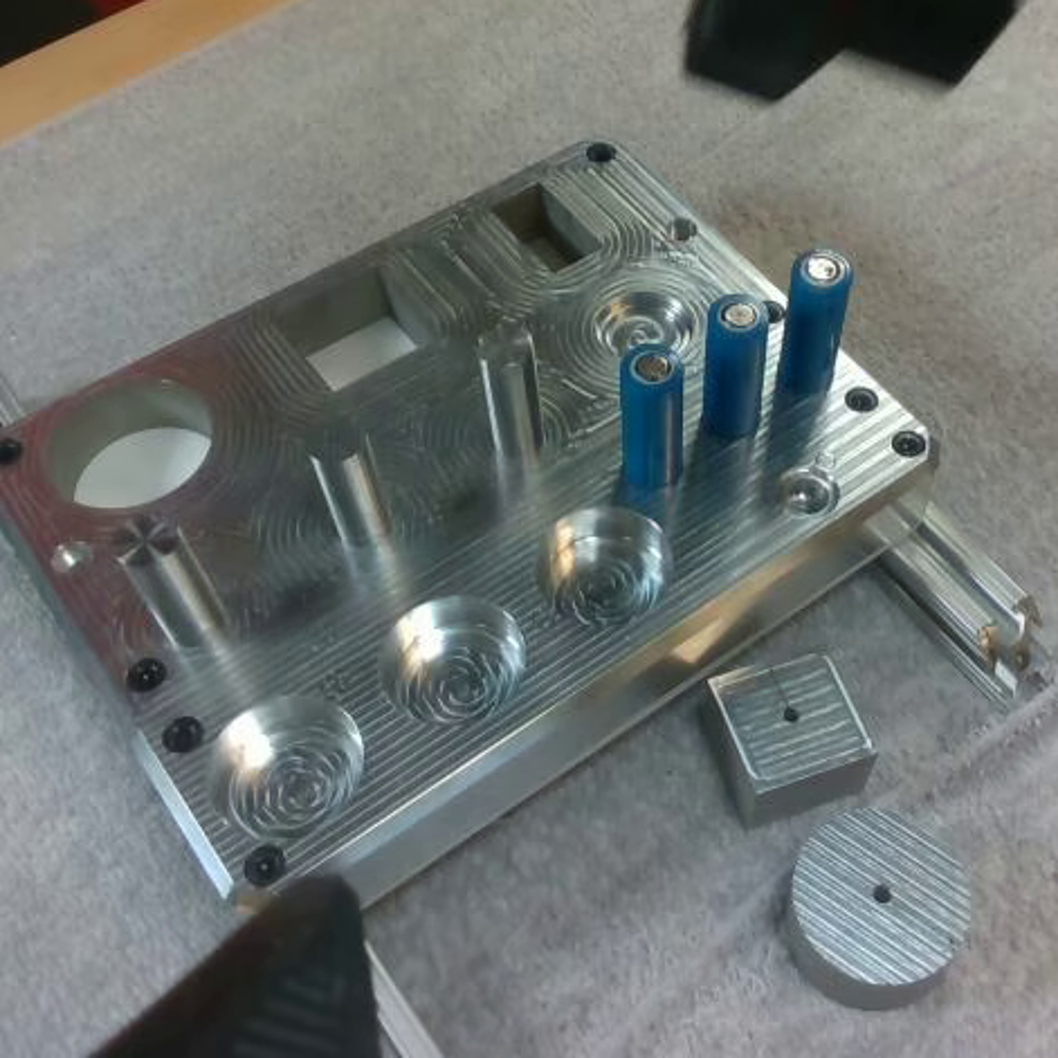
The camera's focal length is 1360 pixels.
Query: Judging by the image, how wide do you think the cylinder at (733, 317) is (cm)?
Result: 1.7
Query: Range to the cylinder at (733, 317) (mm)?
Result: 390
